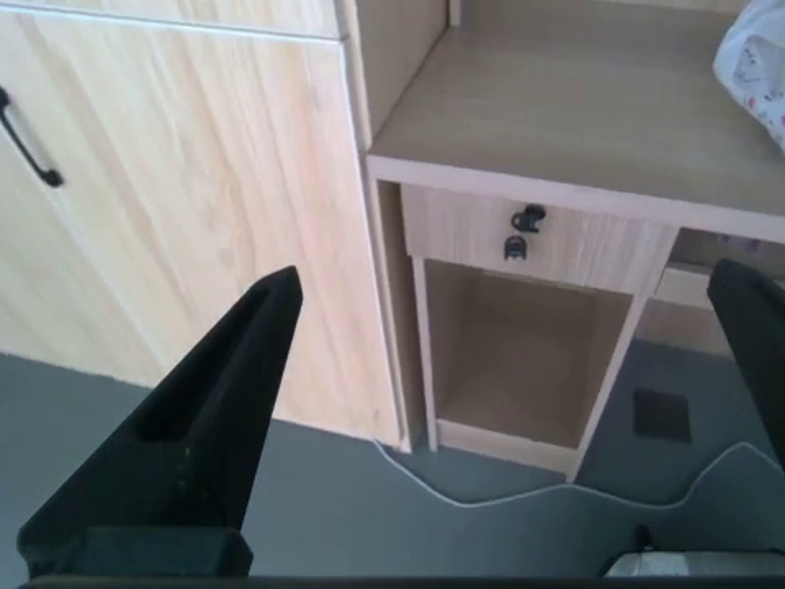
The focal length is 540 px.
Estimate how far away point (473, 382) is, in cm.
100.3
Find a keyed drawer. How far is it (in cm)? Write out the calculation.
Position in the image: (592, 251)
Edge pixels: (404, 219), (664, 262)
Apparent size = √((664 − 404)² + (262 − 219)²) = 264 px
Real size ≈ 27.8 cm
Distance = focal length × real size / apparent size = 540 × 27.8 / 264 = 56.9 cm
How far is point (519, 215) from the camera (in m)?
0.527
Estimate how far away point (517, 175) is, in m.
0.498
